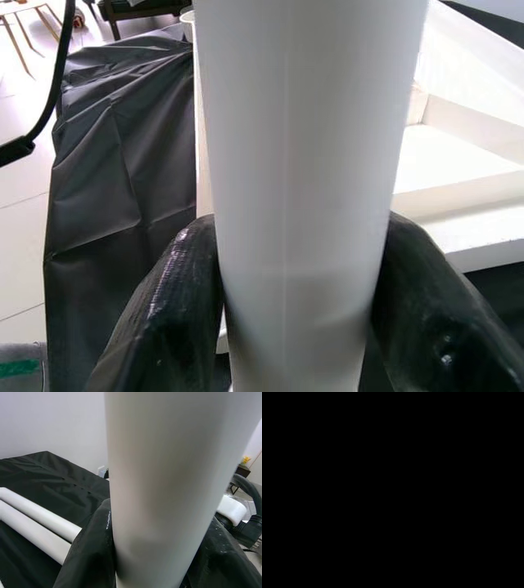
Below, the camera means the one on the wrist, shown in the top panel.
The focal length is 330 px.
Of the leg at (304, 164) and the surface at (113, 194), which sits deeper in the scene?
The surface at (113, 194)

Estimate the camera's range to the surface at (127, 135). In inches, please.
15.6 in

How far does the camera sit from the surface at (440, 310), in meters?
0.056 m

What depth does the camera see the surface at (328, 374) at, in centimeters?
7.3 cm

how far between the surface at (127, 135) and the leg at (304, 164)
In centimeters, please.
38.6 cm

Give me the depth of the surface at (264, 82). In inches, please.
2.1 in

